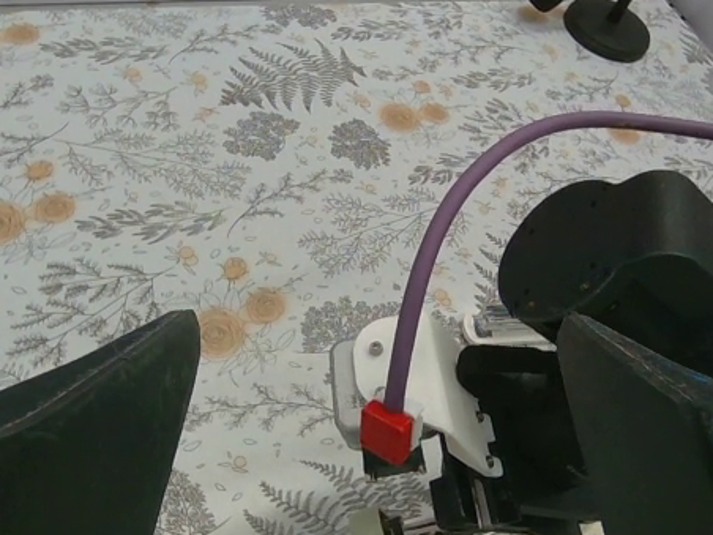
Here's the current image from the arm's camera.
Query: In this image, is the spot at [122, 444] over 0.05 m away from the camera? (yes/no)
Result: Yes
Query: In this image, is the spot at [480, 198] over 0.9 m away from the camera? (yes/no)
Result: No
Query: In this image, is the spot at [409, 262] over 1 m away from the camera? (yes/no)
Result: No
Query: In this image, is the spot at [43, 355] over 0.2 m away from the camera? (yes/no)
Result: Yes
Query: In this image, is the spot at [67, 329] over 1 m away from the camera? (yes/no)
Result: No
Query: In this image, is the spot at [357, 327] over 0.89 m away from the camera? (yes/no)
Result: No
